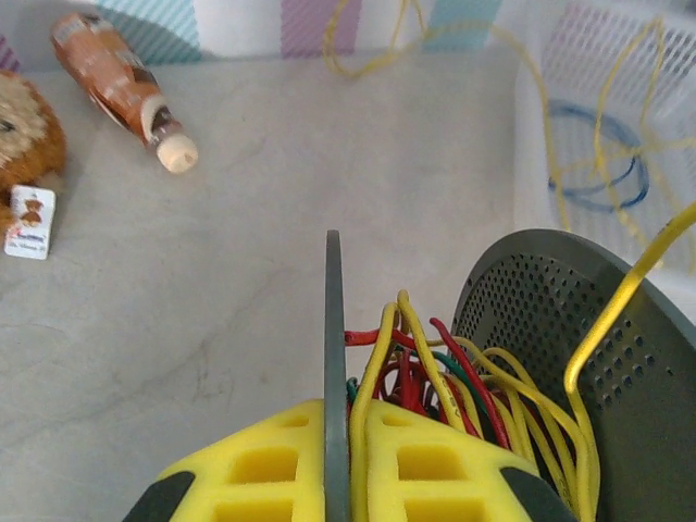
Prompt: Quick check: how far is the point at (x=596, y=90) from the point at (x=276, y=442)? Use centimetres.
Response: 58.8

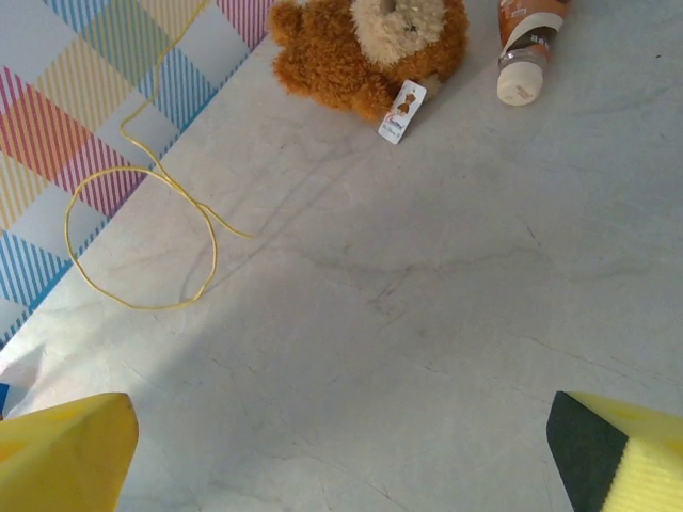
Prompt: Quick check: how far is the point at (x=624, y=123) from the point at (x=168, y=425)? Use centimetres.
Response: 42.5

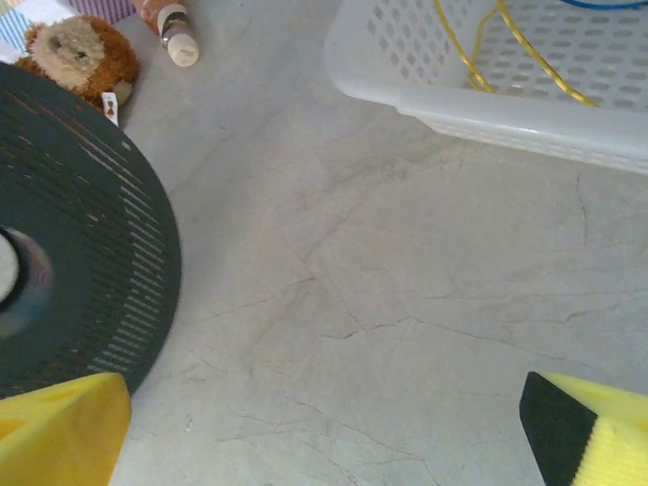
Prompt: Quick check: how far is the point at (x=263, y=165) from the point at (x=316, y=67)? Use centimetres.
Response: 10.6

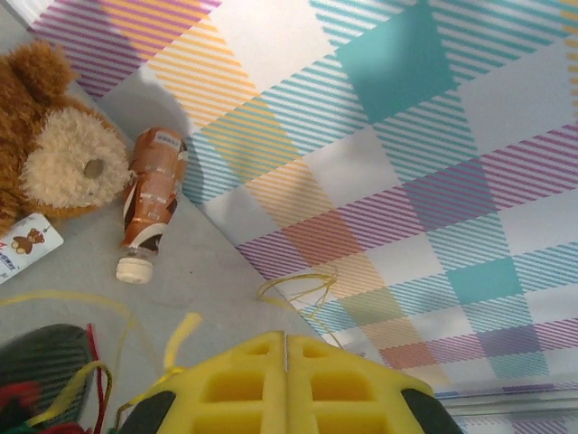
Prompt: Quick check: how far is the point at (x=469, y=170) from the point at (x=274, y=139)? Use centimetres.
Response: 22.3

